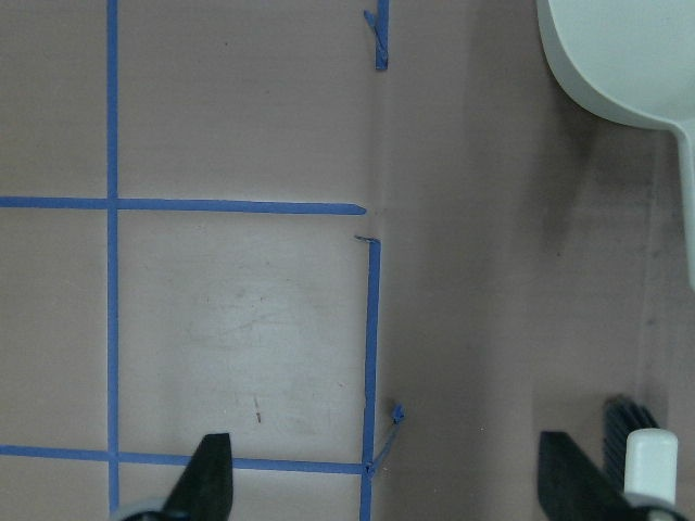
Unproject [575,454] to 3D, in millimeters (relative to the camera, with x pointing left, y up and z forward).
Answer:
(-57, -49, 128)

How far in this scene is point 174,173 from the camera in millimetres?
456

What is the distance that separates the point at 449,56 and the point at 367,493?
400 millimetres

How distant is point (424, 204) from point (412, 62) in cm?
12.4

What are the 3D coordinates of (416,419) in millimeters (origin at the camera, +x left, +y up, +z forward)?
(-60, -144, 460)

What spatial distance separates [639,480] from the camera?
1.316ft

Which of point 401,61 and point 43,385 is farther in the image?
point 43,385

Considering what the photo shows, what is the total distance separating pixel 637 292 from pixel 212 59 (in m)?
0.429

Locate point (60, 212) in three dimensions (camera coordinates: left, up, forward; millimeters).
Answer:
(267, 46, 463)

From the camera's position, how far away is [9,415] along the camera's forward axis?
1.571ft

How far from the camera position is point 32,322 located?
1.547 feet

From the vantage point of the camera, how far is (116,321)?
467 mm

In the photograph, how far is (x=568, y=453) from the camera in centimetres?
12.9

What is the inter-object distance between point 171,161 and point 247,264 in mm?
115

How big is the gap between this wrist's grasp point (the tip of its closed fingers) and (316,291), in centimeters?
30.1

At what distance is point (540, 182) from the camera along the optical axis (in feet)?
1.446

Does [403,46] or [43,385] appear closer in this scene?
[403,46]

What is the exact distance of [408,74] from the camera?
439 mm

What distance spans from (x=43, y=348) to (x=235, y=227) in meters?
0.216

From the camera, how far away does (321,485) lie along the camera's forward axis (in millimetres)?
469

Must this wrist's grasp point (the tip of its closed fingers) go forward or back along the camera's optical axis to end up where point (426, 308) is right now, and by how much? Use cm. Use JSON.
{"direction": "forward", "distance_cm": 29.3}

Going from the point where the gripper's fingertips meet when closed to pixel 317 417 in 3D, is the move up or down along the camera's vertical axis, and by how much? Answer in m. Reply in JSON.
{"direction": "down", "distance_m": 0.085}

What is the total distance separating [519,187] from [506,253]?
0.059m

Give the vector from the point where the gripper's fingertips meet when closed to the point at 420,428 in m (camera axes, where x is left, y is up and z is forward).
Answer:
(-0.052, -0.094, 0.300)
